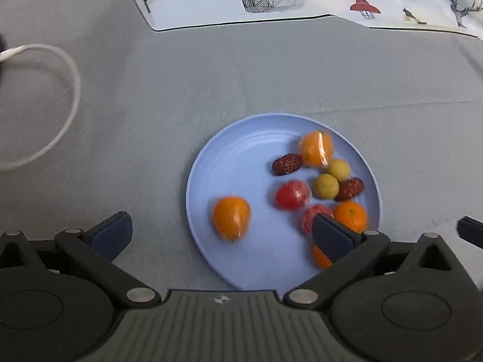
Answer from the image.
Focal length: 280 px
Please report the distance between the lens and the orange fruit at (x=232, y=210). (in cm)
23.2 cm
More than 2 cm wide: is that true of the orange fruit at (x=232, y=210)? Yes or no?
yes
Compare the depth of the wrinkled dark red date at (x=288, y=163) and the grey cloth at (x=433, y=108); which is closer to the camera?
the wrinkled dark red date
